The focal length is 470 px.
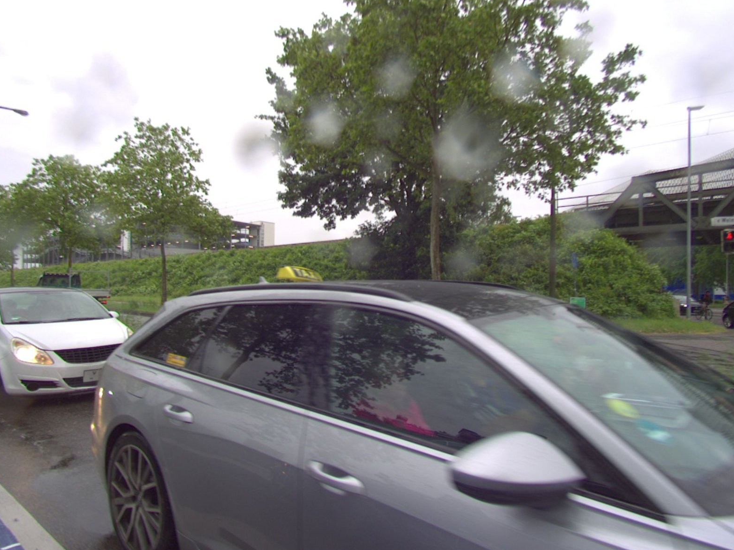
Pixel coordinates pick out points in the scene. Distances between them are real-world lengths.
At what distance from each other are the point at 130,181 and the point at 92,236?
10.9 m

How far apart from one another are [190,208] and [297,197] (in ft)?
19.9

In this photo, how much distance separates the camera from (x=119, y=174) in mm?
25023

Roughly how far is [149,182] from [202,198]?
2.98m

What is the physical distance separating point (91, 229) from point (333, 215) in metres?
19.0

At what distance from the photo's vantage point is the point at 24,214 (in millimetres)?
34616

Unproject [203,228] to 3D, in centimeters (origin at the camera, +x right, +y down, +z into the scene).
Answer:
(-948, -263, 2642)

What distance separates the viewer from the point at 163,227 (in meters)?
27.2

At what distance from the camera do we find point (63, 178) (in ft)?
114

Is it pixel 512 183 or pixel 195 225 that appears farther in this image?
pixel 195 225

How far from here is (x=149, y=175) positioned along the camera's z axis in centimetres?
2484

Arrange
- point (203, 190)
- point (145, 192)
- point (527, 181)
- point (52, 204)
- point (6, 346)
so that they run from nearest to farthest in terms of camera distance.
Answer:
point (6, 346), point (527, 181), point (145, 192), point (203, 190), point (52, 204)

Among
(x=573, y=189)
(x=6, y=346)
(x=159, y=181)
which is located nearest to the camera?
(x=6, y=346)

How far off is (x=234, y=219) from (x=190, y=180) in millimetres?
3684

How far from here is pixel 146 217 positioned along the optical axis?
26630 millimetres

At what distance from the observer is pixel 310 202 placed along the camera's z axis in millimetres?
28521

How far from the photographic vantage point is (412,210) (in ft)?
80.2

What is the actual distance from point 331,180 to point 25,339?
1930 cm

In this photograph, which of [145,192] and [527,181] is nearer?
[527,181]

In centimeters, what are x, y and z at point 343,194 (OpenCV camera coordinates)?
(-121, -397, 2356)

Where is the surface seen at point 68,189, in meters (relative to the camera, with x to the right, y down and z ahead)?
(-25.04, -7.00, 37.72)

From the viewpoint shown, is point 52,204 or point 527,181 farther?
point 52,204

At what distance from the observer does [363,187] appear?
24187 mm
